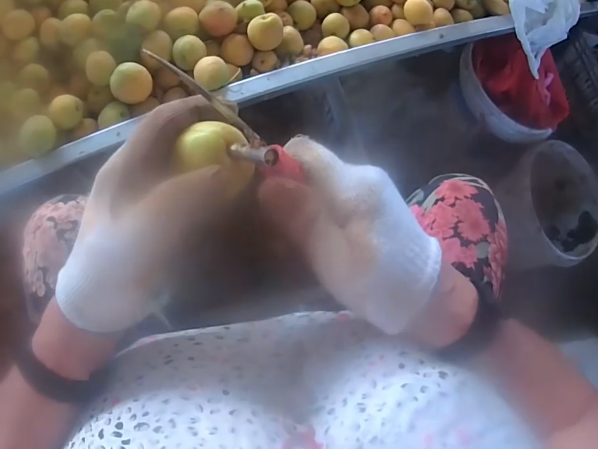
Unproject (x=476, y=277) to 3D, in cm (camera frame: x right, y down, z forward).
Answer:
(19.7, 5.9, 40.7)

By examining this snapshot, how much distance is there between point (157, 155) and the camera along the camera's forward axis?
20.9 centimetres

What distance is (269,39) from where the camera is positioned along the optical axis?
45.9 centimetres

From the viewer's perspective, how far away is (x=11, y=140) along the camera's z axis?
0.41 m

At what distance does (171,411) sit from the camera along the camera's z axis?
8.01 inches

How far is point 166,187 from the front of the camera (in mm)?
192

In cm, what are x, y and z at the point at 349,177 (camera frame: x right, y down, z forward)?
(2.7, -2.4, 20.8)

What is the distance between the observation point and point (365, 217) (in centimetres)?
20.4

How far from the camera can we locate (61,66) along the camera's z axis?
43.6 centimetres

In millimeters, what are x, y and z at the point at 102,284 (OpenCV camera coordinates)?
(-104, 34, 196)

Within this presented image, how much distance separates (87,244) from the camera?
189 mm

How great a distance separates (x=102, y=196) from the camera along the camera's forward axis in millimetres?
196
